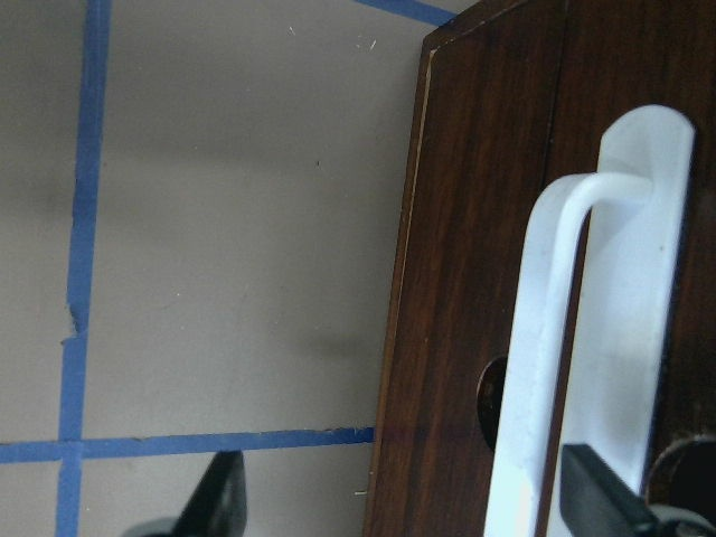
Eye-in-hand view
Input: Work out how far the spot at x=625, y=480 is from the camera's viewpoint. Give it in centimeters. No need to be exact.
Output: 14
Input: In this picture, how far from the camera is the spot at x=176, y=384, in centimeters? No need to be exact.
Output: 27
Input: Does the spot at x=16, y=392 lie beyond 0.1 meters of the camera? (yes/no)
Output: Yes.
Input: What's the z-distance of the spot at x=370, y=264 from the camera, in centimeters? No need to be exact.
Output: 30
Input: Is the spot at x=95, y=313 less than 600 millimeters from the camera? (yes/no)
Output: Yes.
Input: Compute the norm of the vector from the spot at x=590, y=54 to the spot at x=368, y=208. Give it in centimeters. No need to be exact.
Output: 14
